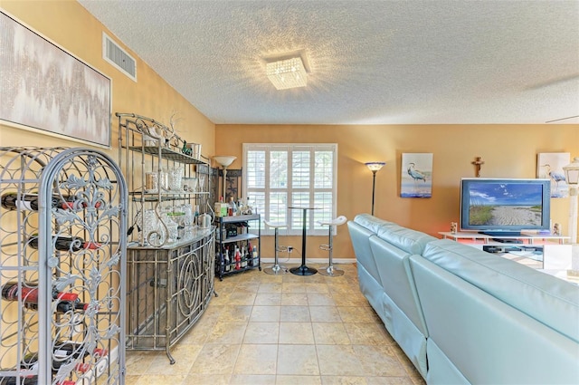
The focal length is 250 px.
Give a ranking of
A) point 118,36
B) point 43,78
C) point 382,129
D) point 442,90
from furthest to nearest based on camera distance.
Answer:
point 382,129 → point 442,90 → point 118,36 → point 43,78

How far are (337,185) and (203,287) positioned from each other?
280cm

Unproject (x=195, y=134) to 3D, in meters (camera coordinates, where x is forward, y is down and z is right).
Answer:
(3.59, -0.84, -1.36)

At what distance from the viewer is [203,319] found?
8.39 feet

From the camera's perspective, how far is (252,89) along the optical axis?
2.86 meters

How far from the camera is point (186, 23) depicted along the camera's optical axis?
174 cm

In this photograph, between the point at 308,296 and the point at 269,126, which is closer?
the point at 308,296

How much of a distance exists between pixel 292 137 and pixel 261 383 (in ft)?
11.7

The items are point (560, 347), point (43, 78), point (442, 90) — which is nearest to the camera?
point (560, 347)

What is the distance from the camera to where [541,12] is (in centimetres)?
160

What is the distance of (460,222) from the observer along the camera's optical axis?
3.97m

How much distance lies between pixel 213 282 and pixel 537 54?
386 centimetres

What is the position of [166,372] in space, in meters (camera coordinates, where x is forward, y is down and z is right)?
(1.83, 1.33, -0.90)

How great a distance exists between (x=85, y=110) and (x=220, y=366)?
204 cm

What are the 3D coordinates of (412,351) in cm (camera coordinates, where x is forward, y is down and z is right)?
(176, 113, 87)

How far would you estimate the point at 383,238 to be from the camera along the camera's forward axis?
2.05 meters

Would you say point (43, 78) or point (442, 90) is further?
point (442, 90)

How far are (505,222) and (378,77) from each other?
3.33 m

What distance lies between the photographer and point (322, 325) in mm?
2438

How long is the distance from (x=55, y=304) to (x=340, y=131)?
4213 millimetres

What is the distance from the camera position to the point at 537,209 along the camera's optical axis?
3.94 m

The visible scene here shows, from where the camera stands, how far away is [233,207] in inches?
154
